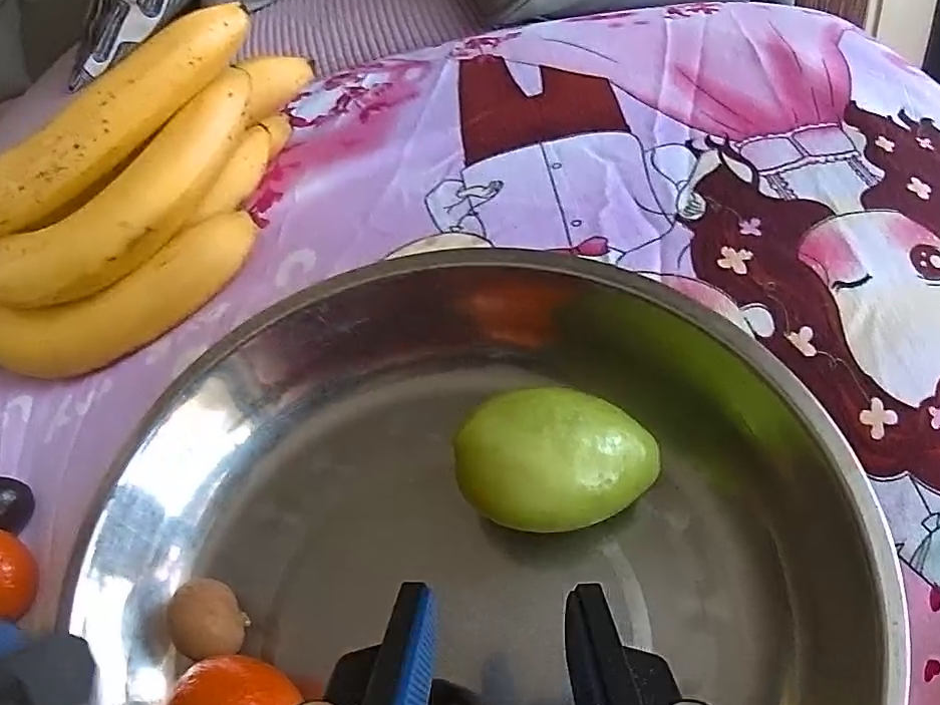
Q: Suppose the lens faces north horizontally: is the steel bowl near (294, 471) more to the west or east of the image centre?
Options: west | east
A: west
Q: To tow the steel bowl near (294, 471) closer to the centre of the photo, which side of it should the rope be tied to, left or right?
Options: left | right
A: right
